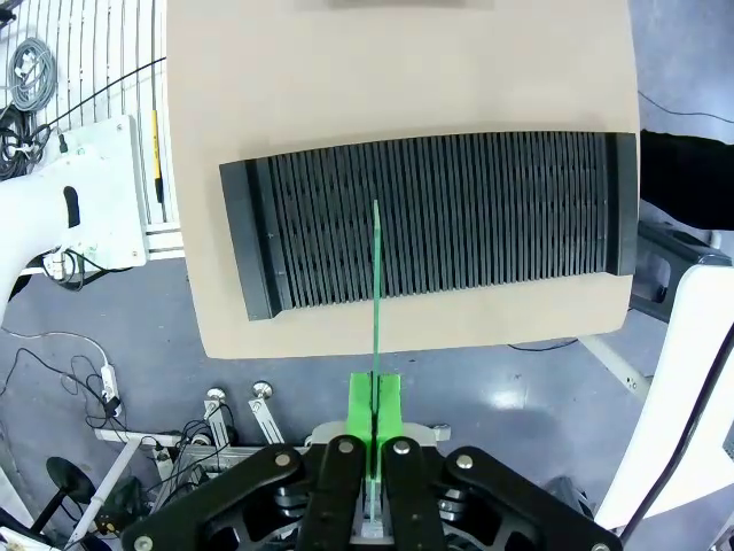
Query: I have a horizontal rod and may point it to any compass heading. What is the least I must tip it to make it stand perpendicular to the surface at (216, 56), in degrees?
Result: 90°
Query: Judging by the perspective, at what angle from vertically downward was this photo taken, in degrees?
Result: 17°
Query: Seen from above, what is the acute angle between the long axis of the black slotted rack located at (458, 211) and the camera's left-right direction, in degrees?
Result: 7°
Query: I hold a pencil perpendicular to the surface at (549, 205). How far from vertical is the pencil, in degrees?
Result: 0°
